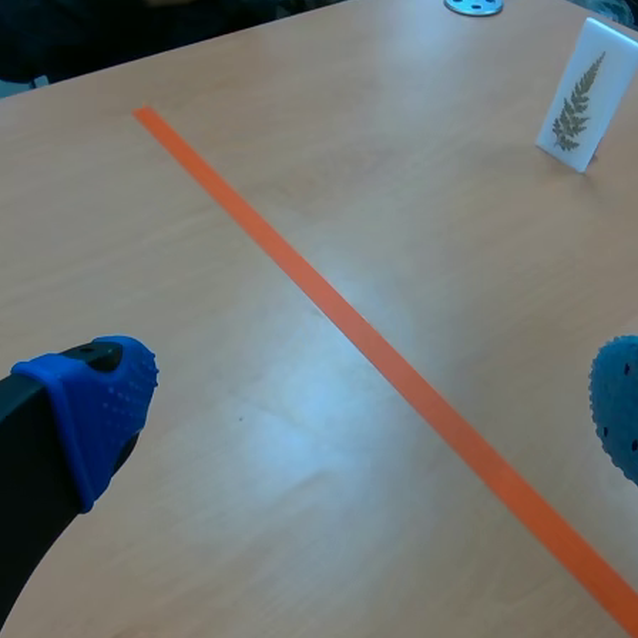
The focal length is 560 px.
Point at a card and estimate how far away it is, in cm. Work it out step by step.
Position in the image: (588, 96)
Edge pixels: (560, 81), (616, 109)
Apparent size = sqrt((616 - 560)**2 + (109 - 81)**2) = 63 px
Actual size ~ 5.3 cm
Depth = focal length * actual size / apparent size = 560 * 5.3 / 63 = 47.1 cm
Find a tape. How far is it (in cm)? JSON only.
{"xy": [396, 366], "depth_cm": 36.8}
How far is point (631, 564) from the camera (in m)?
0.296
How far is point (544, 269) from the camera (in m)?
0.428
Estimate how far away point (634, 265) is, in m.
0.434
